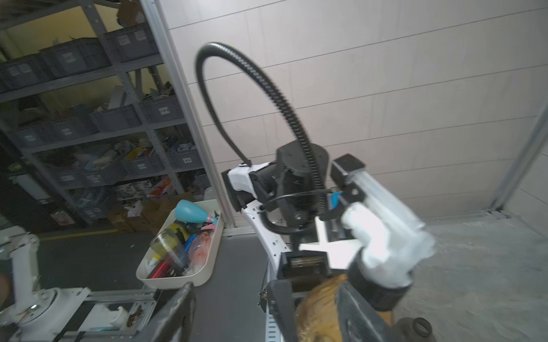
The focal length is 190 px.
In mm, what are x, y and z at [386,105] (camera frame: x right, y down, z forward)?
(356, -210, 565)

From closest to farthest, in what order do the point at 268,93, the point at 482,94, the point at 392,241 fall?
the point at 392,241
the point at 268,93
the point at 482,94

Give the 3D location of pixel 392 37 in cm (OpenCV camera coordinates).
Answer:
(31.8, -33.8, 48.2)

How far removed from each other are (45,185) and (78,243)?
2.448ft

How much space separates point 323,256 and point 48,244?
3.720 metres

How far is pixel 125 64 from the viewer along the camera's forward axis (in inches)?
61.01

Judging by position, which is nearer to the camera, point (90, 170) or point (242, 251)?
point (242, 251)

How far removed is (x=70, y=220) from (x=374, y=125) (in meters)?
3.549

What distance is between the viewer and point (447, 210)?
74.5cm

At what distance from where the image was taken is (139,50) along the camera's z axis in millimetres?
1475

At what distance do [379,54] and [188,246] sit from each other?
2.753 ft

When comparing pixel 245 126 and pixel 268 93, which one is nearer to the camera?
pixel 268 93

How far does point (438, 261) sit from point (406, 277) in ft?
2.214

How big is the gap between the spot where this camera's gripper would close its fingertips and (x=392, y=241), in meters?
0.069

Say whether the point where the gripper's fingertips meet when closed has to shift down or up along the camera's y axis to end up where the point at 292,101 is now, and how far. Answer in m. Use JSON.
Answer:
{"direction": "up", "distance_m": 0.278}

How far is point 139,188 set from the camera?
2.387 m

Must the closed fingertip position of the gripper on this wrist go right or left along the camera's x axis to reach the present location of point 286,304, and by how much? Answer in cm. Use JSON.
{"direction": "right", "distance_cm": 2.0}

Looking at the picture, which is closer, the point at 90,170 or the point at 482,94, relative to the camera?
the point at 482,94

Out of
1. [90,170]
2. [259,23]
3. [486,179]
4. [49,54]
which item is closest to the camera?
[259,23]

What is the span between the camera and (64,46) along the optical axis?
4.732 feet

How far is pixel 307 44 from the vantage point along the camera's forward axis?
50.3 cm

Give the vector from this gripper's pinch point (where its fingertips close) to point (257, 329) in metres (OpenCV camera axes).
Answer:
(-0.022, 0.327, 0.433)

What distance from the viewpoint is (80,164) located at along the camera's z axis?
2.253m

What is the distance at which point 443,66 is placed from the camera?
50.3 centimetres

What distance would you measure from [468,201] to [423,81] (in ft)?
1.622

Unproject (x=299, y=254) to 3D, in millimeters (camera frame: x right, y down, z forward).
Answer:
(38, 76, 216)

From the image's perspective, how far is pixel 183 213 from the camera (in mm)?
807
